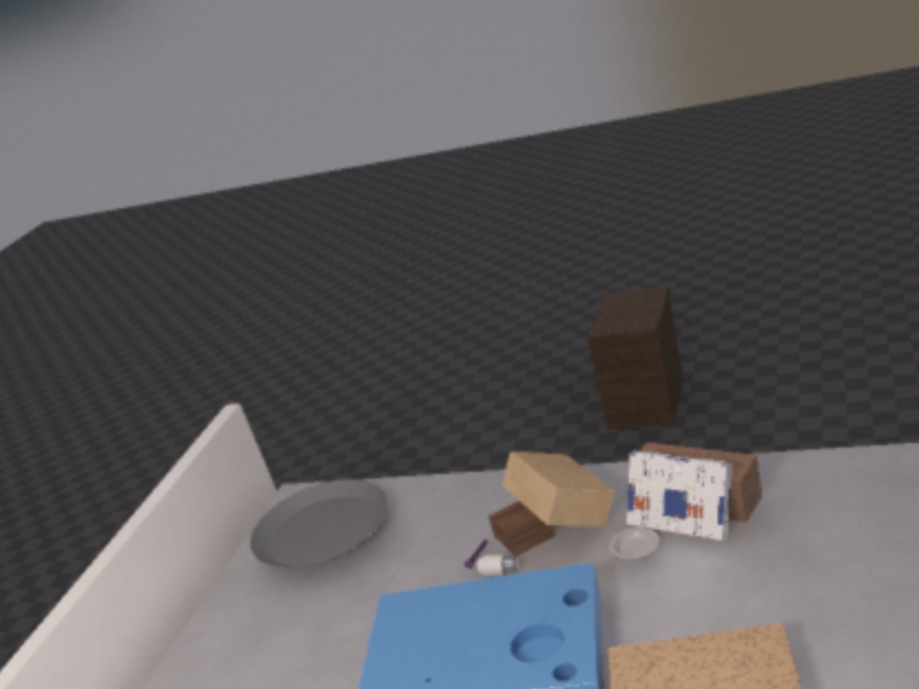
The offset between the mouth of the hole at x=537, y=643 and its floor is 1.5 cm.
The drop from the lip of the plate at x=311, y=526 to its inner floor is 1.4 cm.
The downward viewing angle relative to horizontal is 24°.
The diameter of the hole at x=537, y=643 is 5.0 cm.
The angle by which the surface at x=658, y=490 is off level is 63°.
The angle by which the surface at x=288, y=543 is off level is 0°.
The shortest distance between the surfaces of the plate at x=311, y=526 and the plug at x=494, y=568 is 15.1 cm.
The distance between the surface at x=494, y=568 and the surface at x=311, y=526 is 28.3 cm.
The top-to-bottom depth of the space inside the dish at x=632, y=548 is 0.7 cm.
